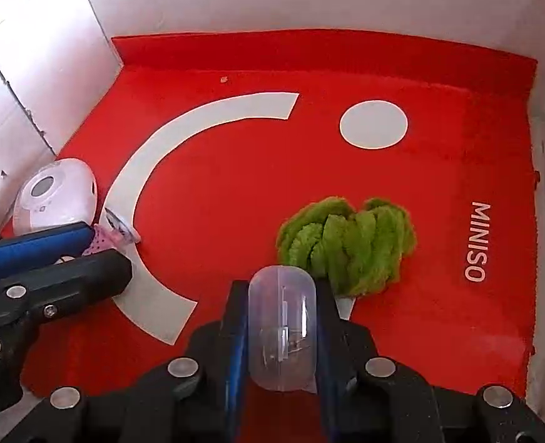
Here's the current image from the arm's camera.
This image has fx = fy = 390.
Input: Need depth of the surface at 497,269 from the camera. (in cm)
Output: Its depth is about 12.0 cm.
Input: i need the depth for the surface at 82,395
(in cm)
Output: Estimated at 6.9 cm.
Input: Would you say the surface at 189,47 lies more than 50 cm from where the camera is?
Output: no
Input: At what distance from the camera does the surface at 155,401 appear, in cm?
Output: I'd say 6.9 cm.
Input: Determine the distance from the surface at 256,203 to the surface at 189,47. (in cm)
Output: Roughly 11.7 cm.
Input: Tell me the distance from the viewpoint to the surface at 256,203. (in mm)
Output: Around 161 mm.
